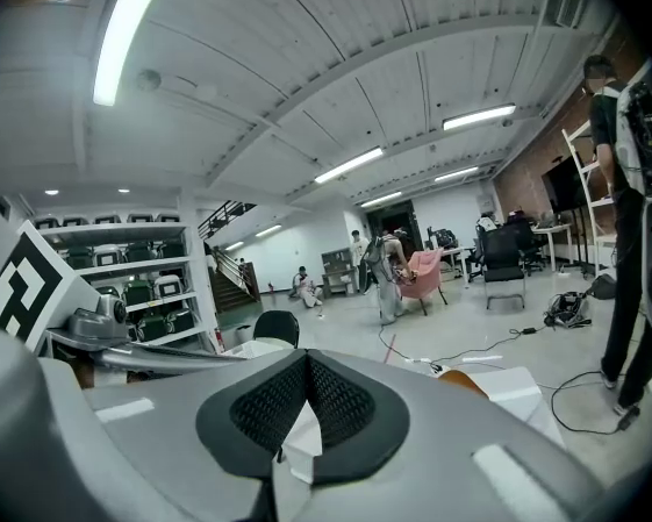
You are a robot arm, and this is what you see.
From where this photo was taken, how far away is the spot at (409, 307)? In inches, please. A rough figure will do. ~108 inches
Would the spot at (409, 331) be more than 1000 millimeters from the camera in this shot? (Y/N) Y
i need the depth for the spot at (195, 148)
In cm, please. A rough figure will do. ~173 centimeters
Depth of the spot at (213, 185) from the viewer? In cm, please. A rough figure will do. ~239 centimeters
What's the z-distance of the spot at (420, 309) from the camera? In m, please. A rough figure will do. ~2.52 meters
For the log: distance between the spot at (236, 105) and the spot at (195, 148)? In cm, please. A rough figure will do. ~97 centimeters
